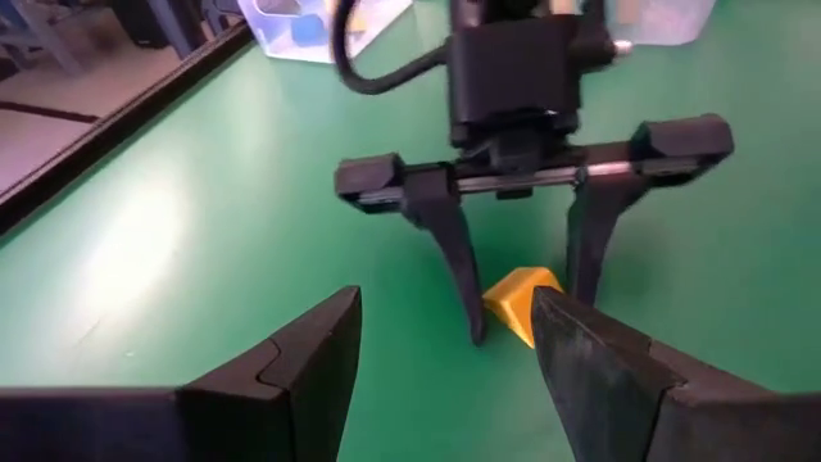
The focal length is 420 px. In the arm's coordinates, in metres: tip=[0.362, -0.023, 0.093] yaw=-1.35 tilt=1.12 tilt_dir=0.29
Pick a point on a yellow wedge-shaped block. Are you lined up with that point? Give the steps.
Yellow wedge-shaped block: pixel (508, 297)
Spot straight below the gripper: (468, 439)
Gap right in the picture ≈ 0.026 m
Gap up in the picture ≈ 0.060 m
Picture right, in the arm's axes = (cos(yaw), sin(yaw)) = (cos(-1.35), sin(-1.35)) = (0.219, -0.976)
Picture up, in the arm's axes = (-sin(yaw), cos(yaw)) = (0.976, 0.219)
Move = gap right * picture right + gap up * picture up = 0.026 * (0.219, -0.976) + 0.060 * (0.976, 0.219) = (0.064, -0.012) m
Target = tip + move = (0.362, -0.023) + (0.064, -0.012) = (0.426, -0.035) m
Length of the move = sqrt(0.064^2 + (-0.012)^2) = 0.065 m
Lined up (within 0.02 m)? 0.065 >= 0.02, so no
